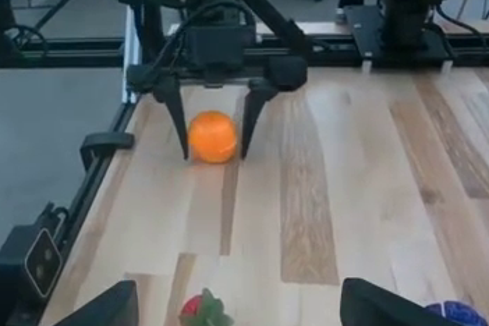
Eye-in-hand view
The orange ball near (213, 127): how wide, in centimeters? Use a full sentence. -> A gripper closing on the orange ball near (213, 127) needs an opening of about 5.0 centimeters.
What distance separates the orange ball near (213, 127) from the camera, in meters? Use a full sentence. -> Seen from the camera, the orange ball near (213, 127) lies at a depth of 0.474 meters.
